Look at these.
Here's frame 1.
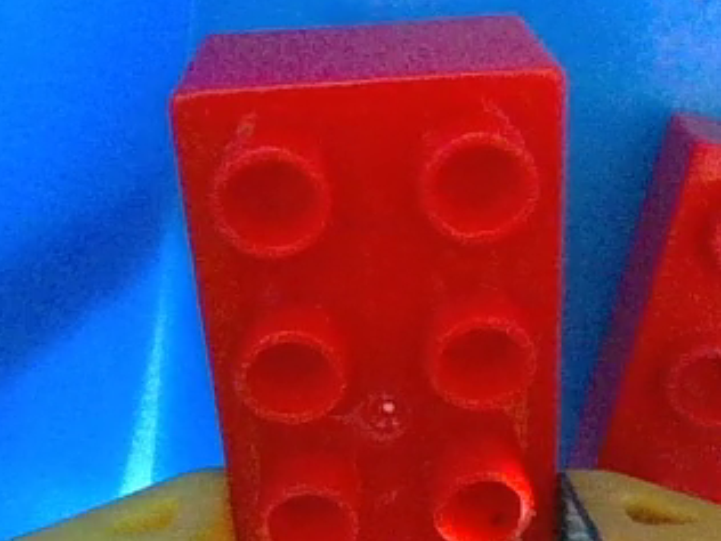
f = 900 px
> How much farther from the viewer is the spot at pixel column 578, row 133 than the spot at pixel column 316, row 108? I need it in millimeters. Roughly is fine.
Approximately 34 mm
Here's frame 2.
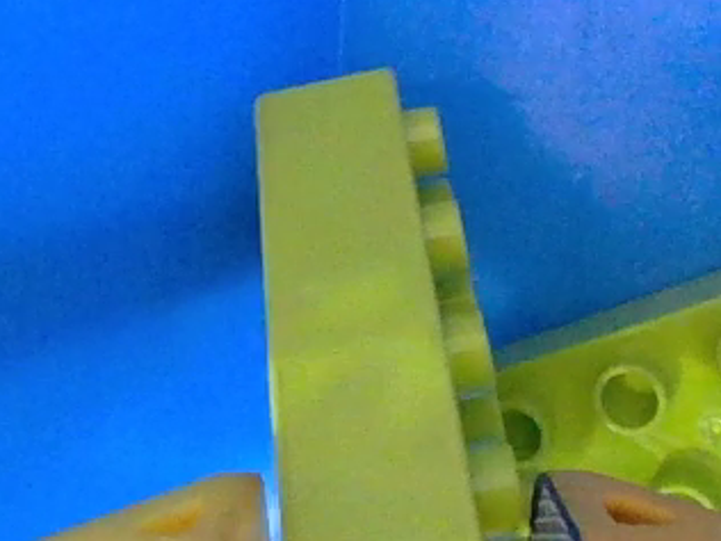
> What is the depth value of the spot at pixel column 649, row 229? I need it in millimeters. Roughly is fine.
Approximately 125 mm
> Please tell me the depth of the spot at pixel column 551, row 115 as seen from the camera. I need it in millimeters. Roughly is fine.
Approximately 128 mm
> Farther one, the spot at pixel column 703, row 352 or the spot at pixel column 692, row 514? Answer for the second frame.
The spot at pixel column 703, row 352
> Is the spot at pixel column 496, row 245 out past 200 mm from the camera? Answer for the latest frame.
No
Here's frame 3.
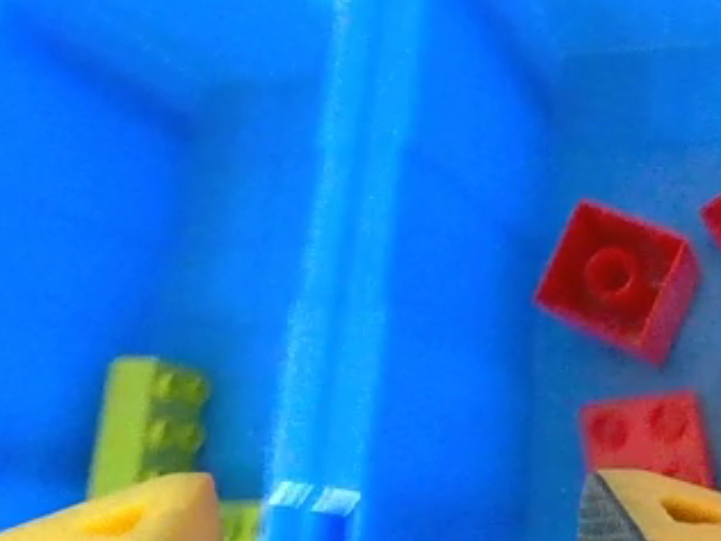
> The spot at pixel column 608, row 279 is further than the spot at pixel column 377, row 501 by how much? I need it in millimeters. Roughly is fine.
Approximately 60 mm
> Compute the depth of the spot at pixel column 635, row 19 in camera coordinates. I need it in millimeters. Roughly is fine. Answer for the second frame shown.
Approximately 122 mm
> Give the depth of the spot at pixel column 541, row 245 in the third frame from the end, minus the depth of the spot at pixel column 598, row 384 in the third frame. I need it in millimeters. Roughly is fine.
-197 mm
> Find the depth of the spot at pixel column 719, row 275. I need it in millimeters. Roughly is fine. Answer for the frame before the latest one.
Approximately 118 mm
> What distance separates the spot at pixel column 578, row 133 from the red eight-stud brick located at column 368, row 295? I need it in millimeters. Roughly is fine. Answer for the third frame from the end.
Approximately 41 mm
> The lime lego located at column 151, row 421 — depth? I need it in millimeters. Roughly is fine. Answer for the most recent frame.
Approximately 311 mm
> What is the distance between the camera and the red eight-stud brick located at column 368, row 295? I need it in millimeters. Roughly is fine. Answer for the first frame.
Approximately 78 mm
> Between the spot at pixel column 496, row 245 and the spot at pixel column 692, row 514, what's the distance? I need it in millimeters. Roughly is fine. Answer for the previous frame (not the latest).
Approximately 60 mm
